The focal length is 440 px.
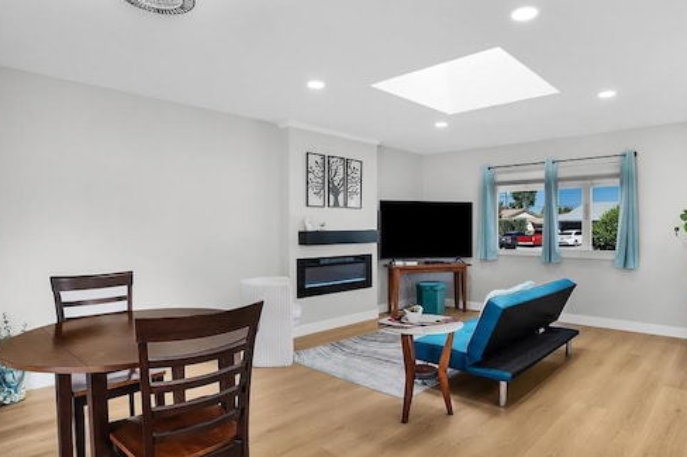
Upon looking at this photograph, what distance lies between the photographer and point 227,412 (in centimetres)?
185

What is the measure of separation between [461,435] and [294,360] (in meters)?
1.98

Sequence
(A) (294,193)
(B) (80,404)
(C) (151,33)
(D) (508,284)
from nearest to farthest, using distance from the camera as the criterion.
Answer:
1. (B) (80,404)
2. (C) (151,33)
3. (A) (294,193)
4. (D) (508,284)

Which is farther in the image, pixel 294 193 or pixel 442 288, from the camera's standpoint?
pixel 442 288

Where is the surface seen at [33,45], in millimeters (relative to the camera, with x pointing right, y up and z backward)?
(-2012, 1197, -3082)

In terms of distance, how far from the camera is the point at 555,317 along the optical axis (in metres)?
4.00

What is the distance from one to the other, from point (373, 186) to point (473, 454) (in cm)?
402

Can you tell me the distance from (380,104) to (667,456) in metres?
3.47

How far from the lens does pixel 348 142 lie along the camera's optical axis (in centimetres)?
561

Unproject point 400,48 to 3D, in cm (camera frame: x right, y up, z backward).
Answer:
(39, 120, -289)

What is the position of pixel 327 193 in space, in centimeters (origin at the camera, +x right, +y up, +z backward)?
(-18, 43, -537)

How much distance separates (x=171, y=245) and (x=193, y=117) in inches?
50.5

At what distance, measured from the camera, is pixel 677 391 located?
10.3 ft

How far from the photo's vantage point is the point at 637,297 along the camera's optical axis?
4897 mm

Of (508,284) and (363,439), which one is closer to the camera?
(363,439)

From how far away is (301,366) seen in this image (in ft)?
13.3

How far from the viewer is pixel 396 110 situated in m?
4.44

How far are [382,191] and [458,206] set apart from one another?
1147 mm

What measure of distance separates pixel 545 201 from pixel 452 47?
346 cm

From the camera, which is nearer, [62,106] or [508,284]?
[62,106]

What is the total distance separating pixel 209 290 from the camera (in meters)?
4.58

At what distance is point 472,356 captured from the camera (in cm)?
308

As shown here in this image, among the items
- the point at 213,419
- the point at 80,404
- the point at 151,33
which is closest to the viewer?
the point at 213,419
